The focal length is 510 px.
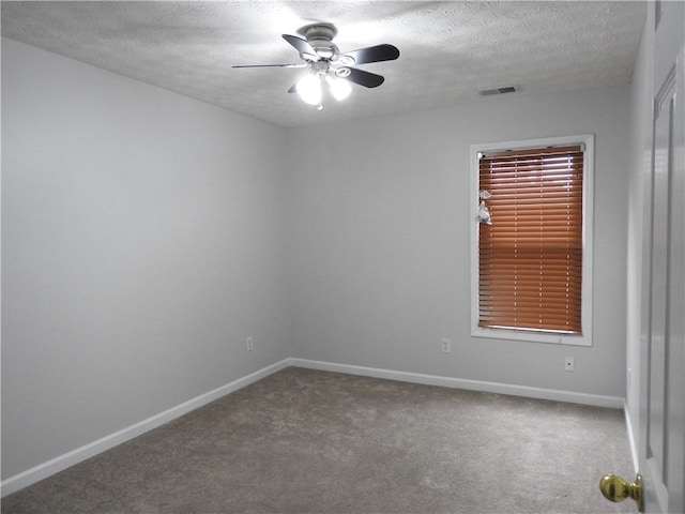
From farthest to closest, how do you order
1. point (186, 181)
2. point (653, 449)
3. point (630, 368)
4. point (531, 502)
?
point (186, 181) > point (630, 368) > point (531, 502) > point (653, 449)

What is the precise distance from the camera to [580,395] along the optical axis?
416cm

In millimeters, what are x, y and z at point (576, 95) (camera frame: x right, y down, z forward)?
(1857, -1279, 4062)

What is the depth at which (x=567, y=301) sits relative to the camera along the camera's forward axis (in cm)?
421

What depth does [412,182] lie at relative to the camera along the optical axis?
15.5 ft

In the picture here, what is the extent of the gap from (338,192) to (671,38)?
4.34 m

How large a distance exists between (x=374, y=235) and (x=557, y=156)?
5.73ft

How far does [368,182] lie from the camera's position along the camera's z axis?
4934 mm

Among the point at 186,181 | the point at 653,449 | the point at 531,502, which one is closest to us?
the point at 653,449

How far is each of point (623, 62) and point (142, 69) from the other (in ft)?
10.4

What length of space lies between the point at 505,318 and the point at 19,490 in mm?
3679

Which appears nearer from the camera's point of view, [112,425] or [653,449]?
[653,449]

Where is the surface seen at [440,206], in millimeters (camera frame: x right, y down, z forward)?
(882, -458, 4609)

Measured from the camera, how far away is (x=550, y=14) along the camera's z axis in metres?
2.63

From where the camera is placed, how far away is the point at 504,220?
4.40 m

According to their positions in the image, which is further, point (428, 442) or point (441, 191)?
point (441, 191)

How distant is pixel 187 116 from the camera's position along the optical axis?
161 inches

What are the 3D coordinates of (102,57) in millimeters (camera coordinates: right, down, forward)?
(-1483, -1232, 3158)

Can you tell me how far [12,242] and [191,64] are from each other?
1526 mm

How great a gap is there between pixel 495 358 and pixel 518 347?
228mm

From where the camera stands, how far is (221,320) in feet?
14.8

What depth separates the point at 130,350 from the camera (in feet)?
11.9

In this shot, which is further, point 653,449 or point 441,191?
point 441,191
